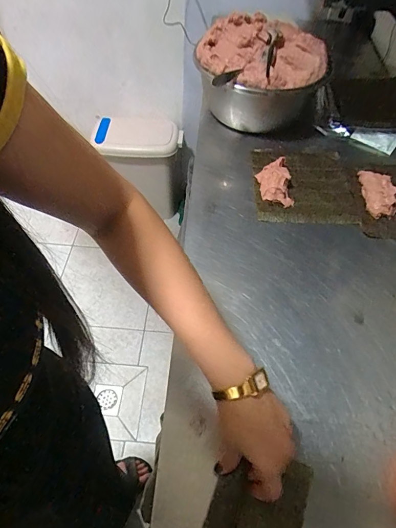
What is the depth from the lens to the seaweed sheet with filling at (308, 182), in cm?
68.8
